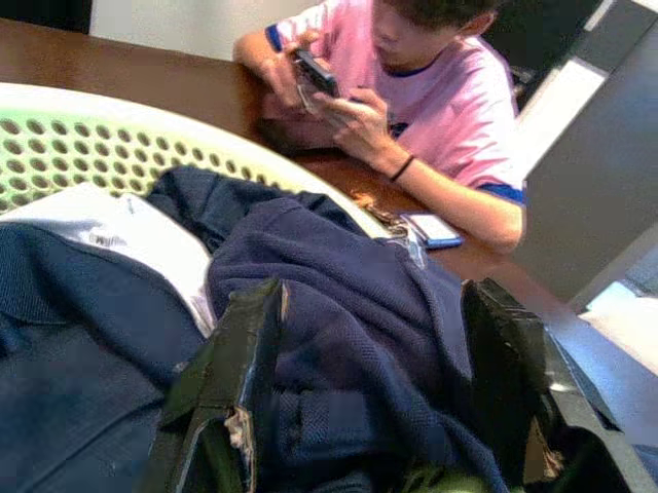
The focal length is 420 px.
Order the person near x=432, y=92 and the white garment near x=124, y=231 by distance to the camera: which is closest?
(A) the person
(B) the white garment
=> (B) the white garment
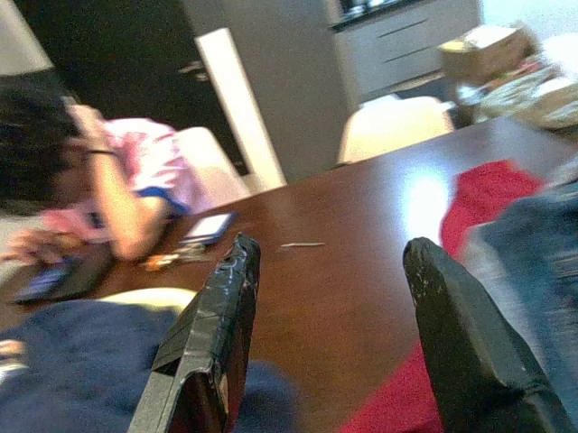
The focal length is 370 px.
Order the spot at x=112, y=151 and the navy cloth near x=80, y=370 by distance to the camera: which is closest?
(A) the navy cloth near x=80, y=370
(B) the spot at x=112, y=151
=> (A) the navy cloth near x=80, y=370
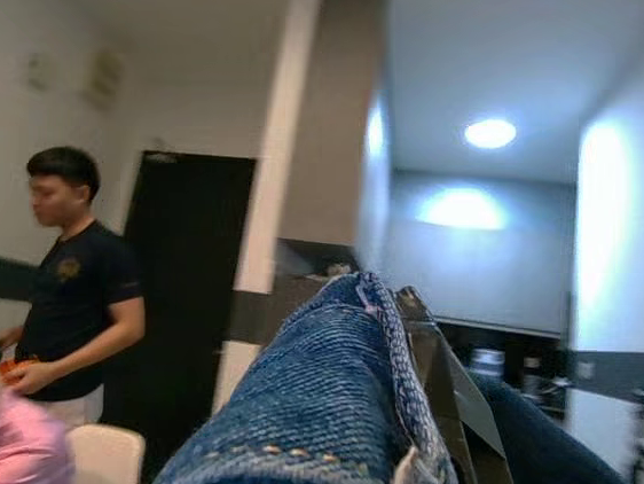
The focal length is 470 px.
Order the spot at x=363, y=372 and the spot at x=115, y=335 by distance to the camera: which is closest?
(A) the spot at x=115, y=335
(B) the spot at x=363, y=372
=> (B) the spot at x=363, y=372
